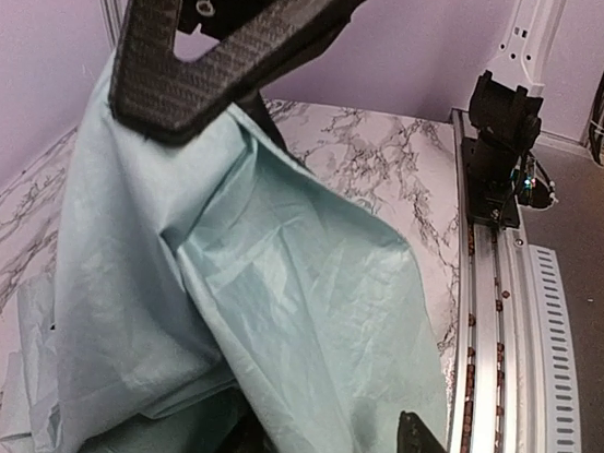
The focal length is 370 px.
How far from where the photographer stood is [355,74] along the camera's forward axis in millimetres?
643

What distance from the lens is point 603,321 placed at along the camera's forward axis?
0.965 feet

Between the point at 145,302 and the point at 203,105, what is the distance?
0.137ft

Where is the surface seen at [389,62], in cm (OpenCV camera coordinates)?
(15.4, -29.7, 61.0)

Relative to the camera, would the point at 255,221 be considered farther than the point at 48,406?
No

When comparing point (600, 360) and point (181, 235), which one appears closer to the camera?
point (181, 235)

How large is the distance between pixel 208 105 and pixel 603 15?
2.314ft

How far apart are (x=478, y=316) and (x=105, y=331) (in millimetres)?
332

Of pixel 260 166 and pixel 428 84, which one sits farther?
pixel 428 84

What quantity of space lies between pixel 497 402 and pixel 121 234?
12.34 inches

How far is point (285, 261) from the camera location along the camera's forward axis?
0.294 ft

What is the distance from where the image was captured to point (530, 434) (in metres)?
0.228

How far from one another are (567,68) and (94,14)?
941 mm

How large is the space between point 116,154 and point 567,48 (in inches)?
27.60

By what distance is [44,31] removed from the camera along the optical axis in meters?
0.519

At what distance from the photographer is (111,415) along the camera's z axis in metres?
0.074

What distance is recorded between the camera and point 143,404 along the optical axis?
7.5 centimetres

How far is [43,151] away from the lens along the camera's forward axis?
0.584 m

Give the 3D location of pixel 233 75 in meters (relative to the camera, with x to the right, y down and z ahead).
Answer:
(-0.013, -0.029, 0.066)

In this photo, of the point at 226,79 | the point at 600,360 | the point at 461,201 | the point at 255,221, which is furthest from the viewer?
the point at 461,201

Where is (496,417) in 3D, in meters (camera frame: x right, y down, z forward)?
(0.161, 0.159, 0.249)

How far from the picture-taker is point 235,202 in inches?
3.14

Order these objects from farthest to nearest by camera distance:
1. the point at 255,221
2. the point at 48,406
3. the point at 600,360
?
the point at 600,360 > the point at 48,406 > the point at 255,221
